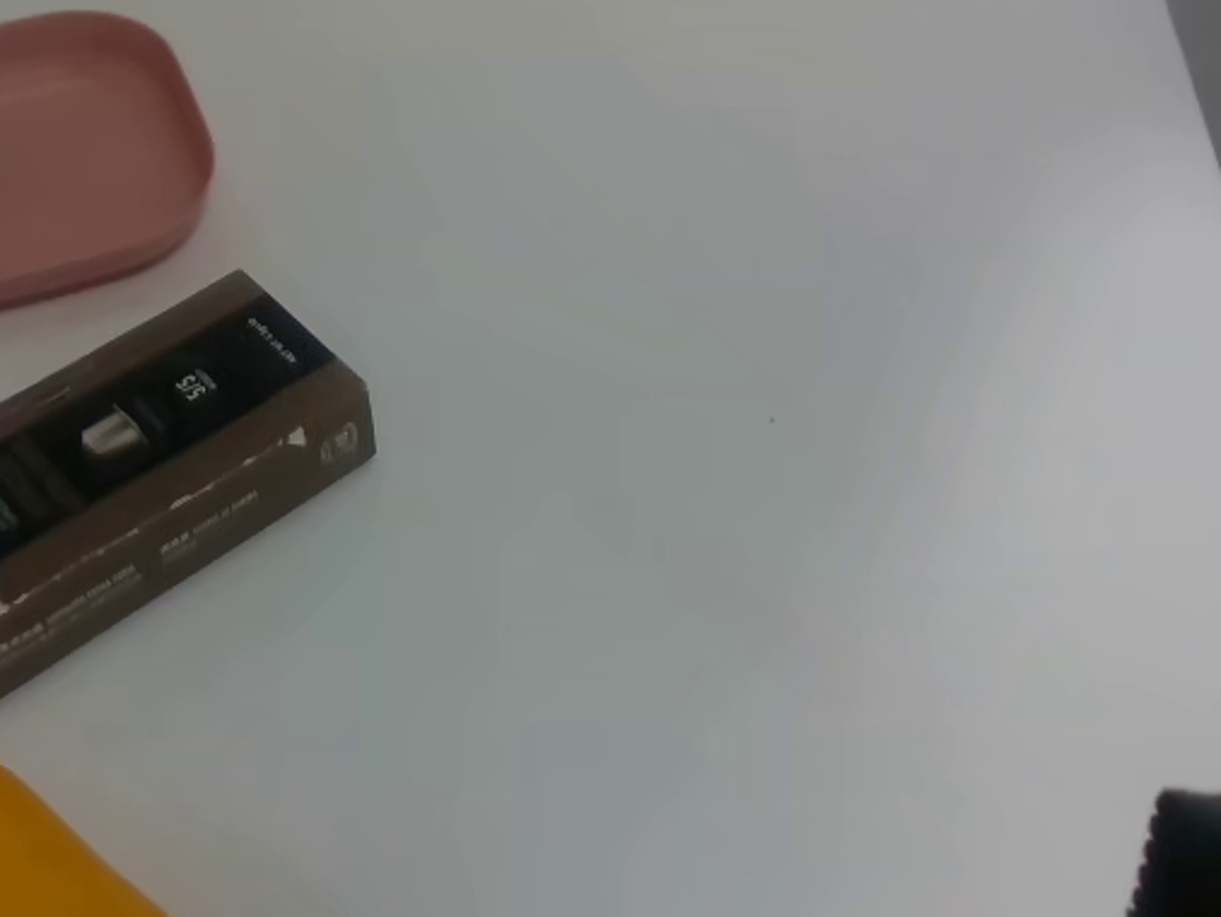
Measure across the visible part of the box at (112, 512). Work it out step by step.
Actual size ≈ 7.2 cm
Edge pixels: (31, 388), (164, 593)
Size in the image = √((164 − 31)² + (593 − 388)²) = 244 px
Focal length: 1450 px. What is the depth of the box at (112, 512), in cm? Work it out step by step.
Depth = focal length × actual size / size in the image = 1450 × 7.2 / 244 = 42.8 cm
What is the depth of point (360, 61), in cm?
57.5
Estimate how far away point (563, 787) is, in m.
0.39
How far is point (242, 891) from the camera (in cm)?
37.3
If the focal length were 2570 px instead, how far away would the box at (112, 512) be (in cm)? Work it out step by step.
Depth = focal length × actual size / size in the image = 2570 × 7.2 / 244 = 75.8 cm
